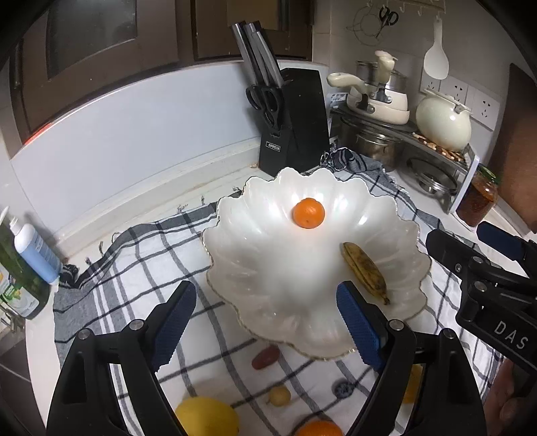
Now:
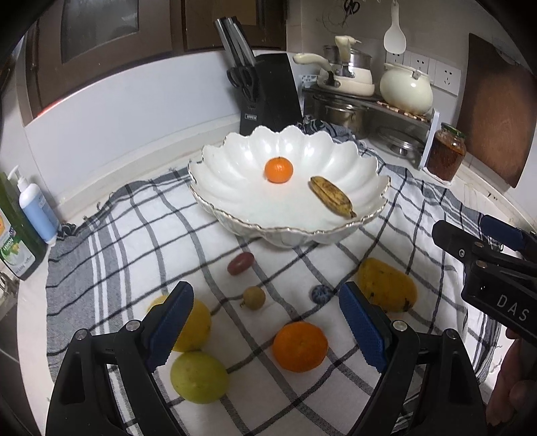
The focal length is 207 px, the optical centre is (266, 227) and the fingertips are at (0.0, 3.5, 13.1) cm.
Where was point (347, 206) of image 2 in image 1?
[382, 290]
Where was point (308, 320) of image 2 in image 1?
[328, 414]
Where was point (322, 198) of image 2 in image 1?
[356, 273]
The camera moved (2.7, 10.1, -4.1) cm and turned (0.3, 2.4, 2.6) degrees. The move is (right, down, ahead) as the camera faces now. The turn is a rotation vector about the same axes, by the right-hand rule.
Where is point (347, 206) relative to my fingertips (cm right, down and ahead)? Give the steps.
In image 1: (382, 290)
Lens distortion: too large to triangulate
Depth ≈ 26.1 cm
Right of the camera ≈ 10.9 cm
Down from the camera ≈ -2.9 cm
From the fingertips = (right, down, depth) - fingertips = (10.9, -2.9, 26.1) - (0.0, 3.5, 13.1) = (10.9, -6.4, 13.0) cm
Between the fingers? no
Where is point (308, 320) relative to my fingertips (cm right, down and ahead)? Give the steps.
In image 1: (328, 414)
Lens distortion: too large to triangulate
Depth ≈ 18.7 cm
Right of the camera ≈ 4.2 cm
Down from the camera ≈ 9.2 cm
From the fingertips = (right, down, depth) - fingertips = (4.2, 9.2, 18.7) - (0.0, 3.5, 13.1) = (4.2, 5.7, 5.6) cm
Between the fingers? no
